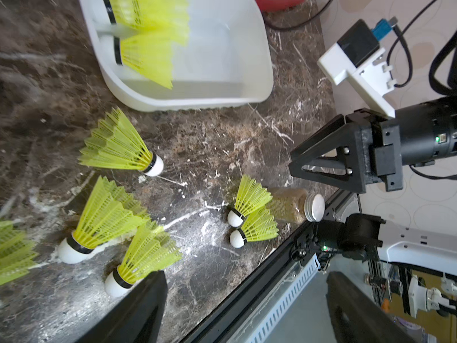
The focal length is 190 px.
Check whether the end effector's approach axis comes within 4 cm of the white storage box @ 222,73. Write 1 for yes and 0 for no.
0
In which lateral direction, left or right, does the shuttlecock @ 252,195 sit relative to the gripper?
right
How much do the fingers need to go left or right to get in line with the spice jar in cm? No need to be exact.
right 8 cm
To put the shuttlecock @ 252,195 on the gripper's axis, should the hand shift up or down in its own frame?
down
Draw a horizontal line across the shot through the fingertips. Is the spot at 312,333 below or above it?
below
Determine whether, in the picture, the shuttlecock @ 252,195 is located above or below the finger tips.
above
